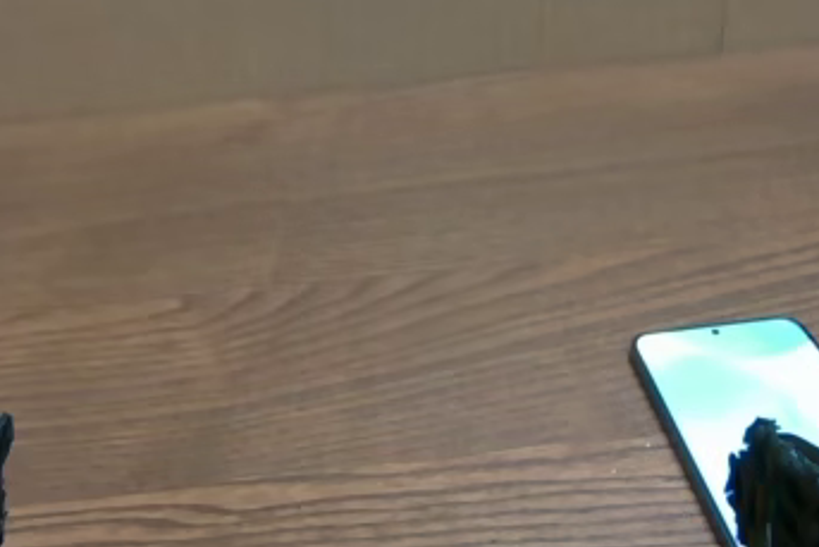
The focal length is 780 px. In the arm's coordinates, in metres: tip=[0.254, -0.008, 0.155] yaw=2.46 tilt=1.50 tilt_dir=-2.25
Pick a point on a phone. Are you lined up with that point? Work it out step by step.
Phone: at (724, 371)
Going straight down, the gripper lands: below the picture
Error right in the picture ~ 0.132 m
Error up in the picture ~ 0.172 m
Picture right, in the arm's axes = (cos(yaw), sin(yaw)) = (cos(2.46), sin(2.46)) = (-0.777, 0.630)
Picture up, in the arm's axes = (-sin(yaw), cos(yaw)) = (-0.630, -0.777)
Move = error right * picture right + error up * picture up = 0.132 * (-0.777, 0.630) + 0.172 * (-0.630, -0.777) = (-0.211, -0.050) m
Target = tip + move = (0.254, -0.008) + (-0.211, -0.050) = (0.043, -0.058) m
Distance to move = sqrt((-0.211)**2 + (-0.050)**2) = 0.217 m
Lined up (within 0.02 m)? 0.217 >= 0.02, so no
